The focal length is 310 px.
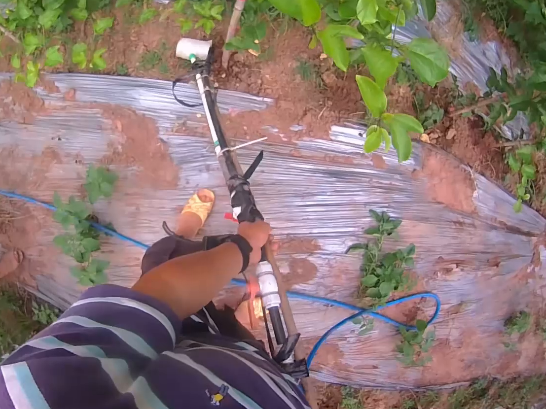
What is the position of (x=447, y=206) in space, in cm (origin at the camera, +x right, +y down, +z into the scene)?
(88.0, 1.3, 134.3)

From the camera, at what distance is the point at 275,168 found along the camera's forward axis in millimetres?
1249

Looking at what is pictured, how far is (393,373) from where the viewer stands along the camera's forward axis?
4.575 feet

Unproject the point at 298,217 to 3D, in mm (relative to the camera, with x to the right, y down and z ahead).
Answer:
(104, 52, 1249)

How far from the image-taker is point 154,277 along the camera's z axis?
373 mm

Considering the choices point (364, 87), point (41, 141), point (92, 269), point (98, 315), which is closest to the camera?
point (98, 315)

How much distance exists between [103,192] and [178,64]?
0.62 metres

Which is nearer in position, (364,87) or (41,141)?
(364,87)

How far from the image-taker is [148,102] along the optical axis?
3.701 feet

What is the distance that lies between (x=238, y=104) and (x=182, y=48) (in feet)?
1.06

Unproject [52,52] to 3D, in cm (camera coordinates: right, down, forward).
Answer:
(-61.4, -45.5, 62.9)

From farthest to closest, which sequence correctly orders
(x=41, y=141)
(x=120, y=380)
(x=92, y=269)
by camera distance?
(x=41, y=141) > (x=92, y=269) > (x=120, y=380)

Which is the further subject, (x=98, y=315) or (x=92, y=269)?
(x=92, y=269)

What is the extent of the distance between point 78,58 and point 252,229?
29.34 inches

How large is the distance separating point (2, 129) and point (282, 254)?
4.999 feet

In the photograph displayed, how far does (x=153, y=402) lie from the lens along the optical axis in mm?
159

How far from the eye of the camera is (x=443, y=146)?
131.4cm

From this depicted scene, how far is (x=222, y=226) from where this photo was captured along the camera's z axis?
1.19 metres

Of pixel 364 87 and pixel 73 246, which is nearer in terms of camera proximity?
pixel 364 87

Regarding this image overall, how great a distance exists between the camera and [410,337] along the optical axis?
4.052ft

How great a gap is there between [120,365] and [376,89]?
40.4 cm

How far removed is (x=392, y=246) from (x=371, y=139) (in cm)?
95.7

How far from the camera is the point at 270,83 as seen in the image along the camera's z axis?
3.886 feet
